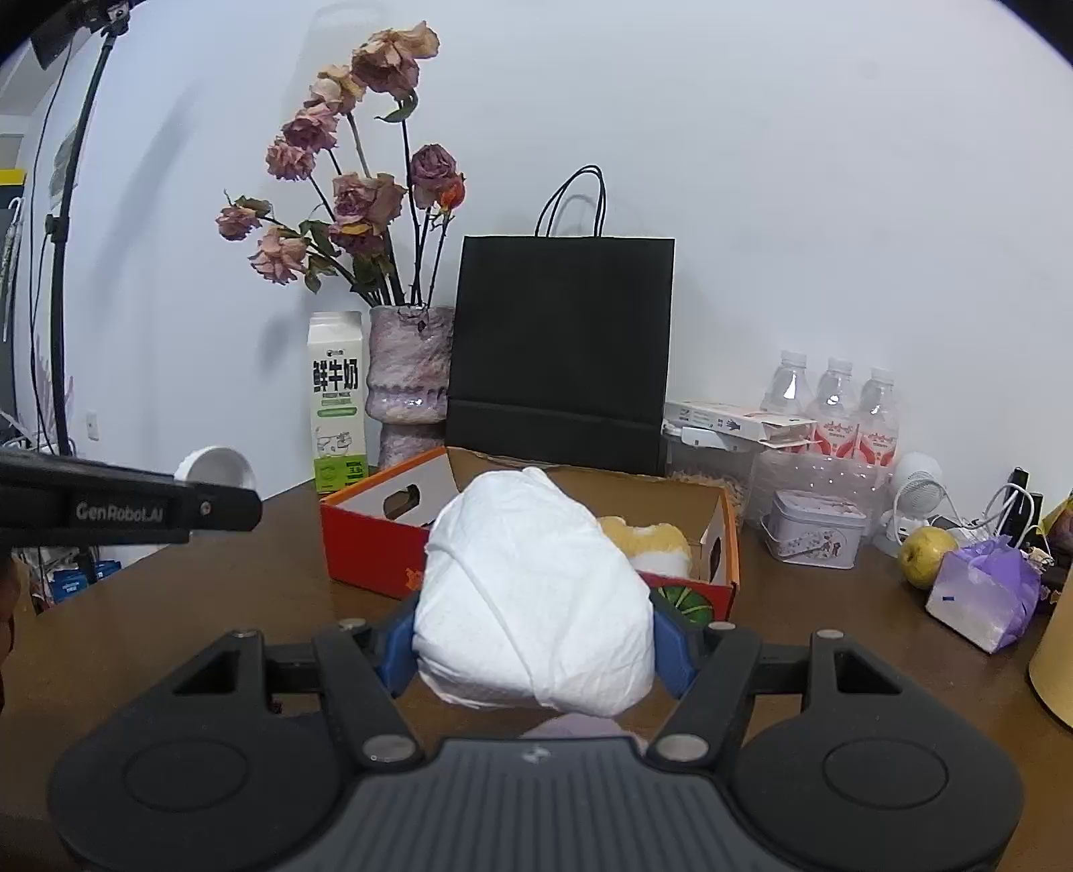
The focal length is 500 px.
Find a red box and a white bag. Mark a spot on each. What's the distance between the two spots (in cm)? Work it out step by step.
Red box: at (377, 522), depth ~ 36.1 cm
White bag: at (530, 607), depth ~ 12.0 cm
Gap across the image ~ 11.8 cm
Depth gap = 36.1 - 12.0 = 24.1 cm
Straight-line distance = sqrt(gap across the image**2 + depth gap**2) = sqrt(11.8**2 + 24.1**2) = 26.8 cm
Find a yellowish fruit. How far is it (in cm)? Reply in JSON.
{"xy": [925, 546], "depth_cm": 39.8}
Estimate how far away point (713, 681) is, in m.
0.07
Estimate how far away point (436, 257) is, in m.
0.65
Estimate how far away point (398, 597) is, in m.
0.38
